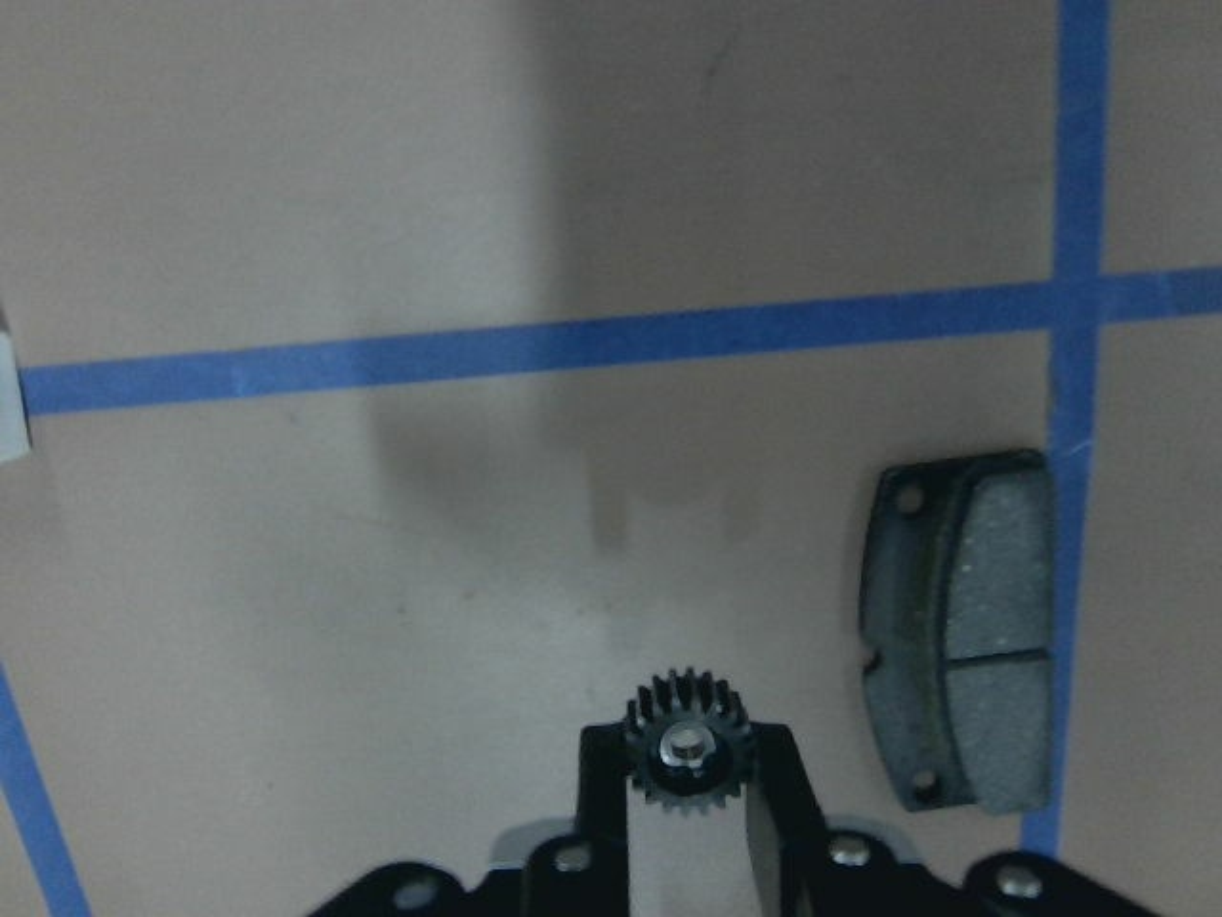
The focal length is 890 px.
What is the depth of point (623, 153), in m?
0.169
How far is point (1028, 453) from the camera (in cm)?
18.8
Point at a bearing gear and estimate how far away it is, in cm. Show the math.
Position in the image: (690, 740)
Edge pixels: (676, 672), (702, 811)
Span in the image = √((702 - 676)² + (811 - 672)²) = 141 px
True span ≈ 2.3 cm
Depth = focal length × true span / span in the image = 890 × 2.3 / 141 = 14.5 cm
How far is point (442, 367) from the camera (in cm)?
18.0
